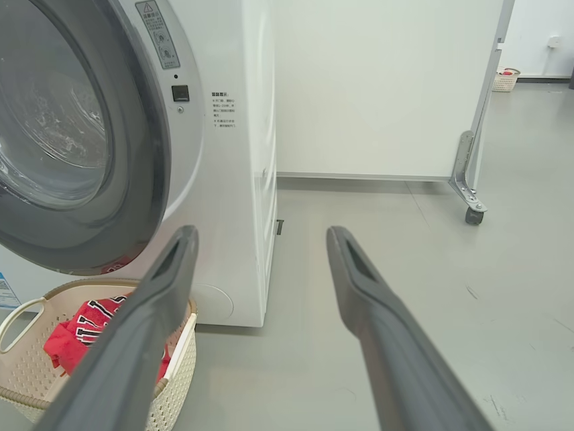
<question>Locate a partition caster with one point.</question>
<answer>x=471, y=215</answer>
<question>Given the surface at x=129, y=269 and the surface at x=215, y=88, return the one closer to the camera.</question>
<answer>the surface at x=215, y=88</answer>
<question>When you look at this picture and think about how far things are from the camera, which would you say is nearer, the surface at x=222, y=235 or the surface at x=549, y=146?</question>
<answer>the surface at x=222, y=235</answer>
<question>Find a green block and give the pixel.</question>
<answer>no green block in this image</answer>
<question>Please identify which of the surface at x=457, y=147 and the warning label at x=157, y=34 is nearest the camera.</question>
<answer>the warning label at x=157, y=34</answer>
